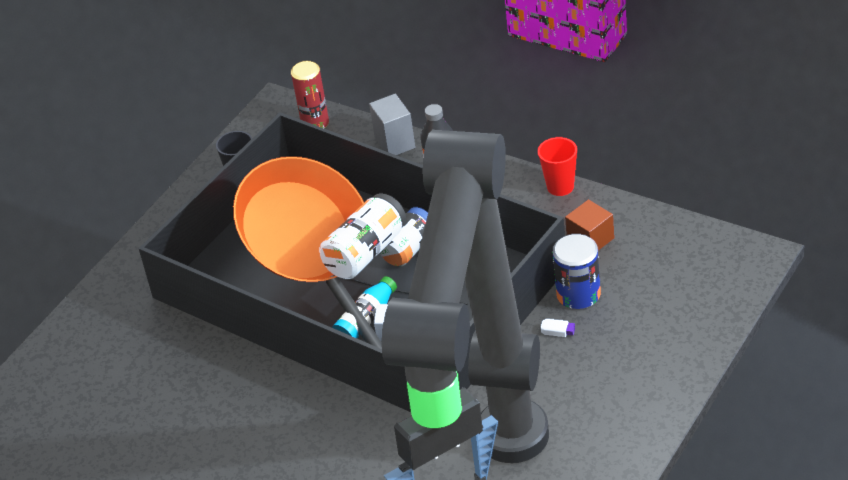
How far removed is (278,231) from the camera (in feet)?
11.065

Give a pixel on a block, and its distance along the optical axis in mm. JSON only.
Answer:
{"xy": [392, 125], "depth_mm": 3588}

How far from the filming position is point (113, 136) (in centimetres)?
472.4

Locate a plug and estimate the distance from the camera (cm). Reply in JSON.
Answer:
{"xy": [557, 328], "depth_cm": 325.3}

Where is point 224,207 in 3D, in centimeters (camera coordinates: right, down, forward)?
(-35.5, -5.8, 351.5)

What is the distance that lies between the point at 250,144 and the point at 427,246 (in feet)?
3.476

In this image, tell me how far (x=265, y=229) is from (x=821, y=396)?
122.6 centimetres

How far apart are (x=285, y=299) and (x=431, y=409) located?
0.909m

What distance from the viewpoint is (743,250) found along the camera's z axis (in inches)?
132.35

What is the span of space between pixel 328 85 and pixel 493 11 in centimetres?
47.0

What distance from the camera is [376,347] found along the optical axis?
3.124 meters

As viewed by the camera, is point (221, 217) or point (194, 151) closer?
point (221, 217)

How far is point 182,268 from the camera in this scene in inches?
130.26

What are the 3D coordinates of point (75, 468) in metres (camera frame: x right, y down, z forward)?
(-0.559, 0.366, 3.169)

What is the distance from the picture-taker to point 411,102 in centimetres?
469.6

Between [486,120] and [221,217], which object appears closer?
[221,217]

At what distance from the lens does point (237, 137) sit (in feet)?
11.741

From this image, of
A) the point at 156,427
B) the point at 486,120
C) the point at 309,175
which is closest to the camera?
the point at 156,427

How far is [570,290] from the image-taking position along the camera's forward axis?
3.271m
